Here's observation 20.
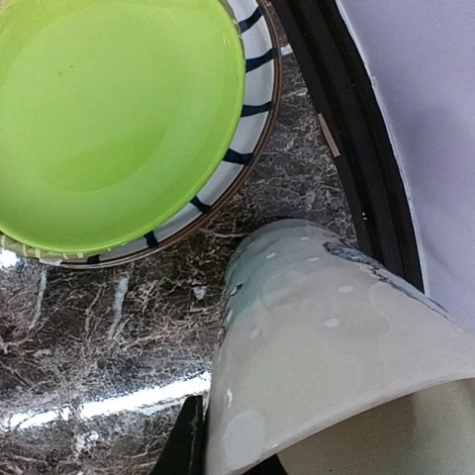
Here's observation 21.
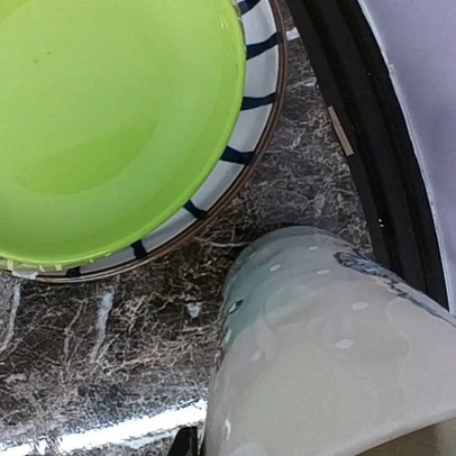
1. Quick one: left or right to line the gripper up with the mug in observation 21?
Right.
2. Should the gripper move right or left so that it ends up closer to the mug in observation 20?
Right.
